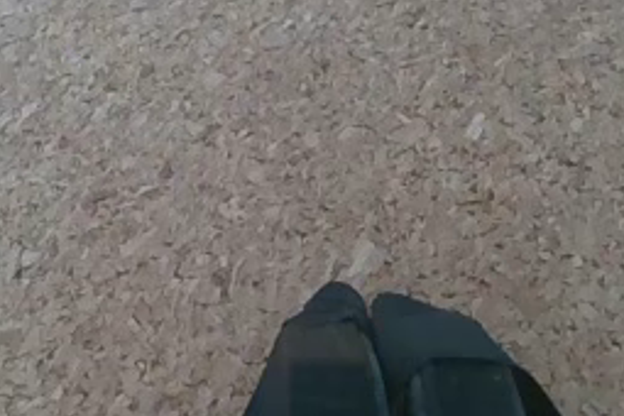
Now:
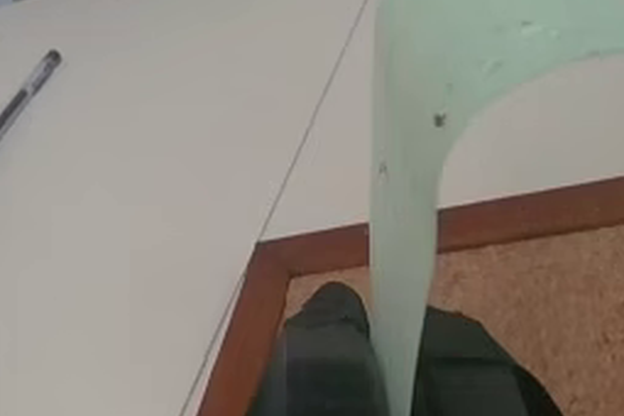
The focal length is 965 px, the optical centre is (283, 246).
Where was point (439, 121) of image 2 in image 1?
moved
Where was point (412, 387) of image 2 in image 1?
on the gripper
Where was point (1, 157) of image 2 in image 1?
out of view
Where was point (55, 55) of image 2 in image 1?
out of view
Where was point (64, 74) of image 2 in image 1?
out of view
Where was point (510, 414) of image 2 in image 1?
on the gripper
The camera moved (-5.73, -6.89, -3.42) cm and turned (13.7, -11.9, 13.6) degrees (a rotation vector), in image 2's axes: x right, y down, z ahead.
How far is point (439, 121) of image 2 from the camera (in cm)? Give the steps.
In image 1: it moved, so can't triangulate
Depth by eye ≈ 7.7 cm
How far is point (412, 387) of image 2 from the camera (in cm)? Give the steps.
In image 1: it moves with the camera, so can't triangulate
Depth by eye ≈ 7.0 cm
